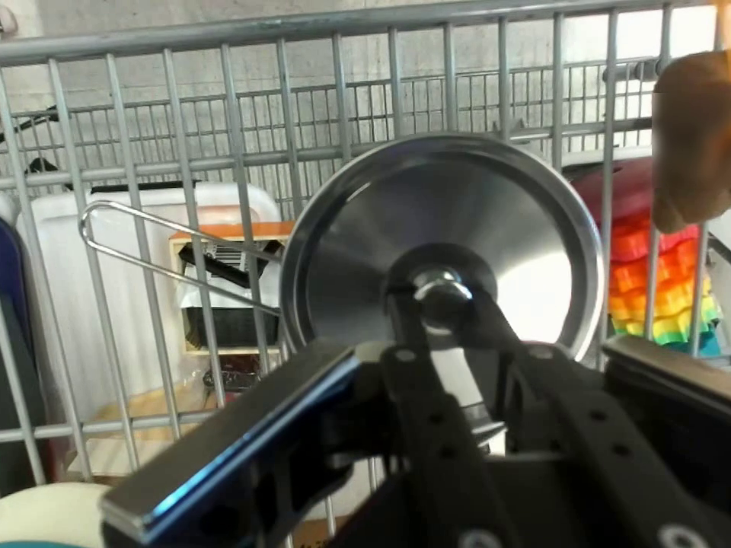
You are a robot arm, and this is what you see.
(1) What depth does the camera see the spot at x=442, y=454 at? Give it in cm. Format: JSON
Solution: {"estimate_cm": 9.0}
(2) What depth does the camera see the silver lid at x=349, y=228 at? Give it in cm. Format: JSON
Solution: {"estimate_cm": 19.6}
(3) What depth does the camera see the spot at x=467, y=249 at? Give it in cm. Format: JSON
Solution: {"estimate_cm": 19.8}
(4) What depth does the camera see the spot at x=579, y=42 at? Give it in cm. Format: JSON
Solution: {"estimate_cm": 87.7}
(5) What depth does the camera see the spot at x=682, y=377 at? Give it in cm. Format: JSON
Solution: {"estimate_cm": 11.8}
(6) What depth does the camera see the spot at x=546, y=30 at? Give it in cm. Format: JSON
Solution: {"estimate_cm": 87.4}
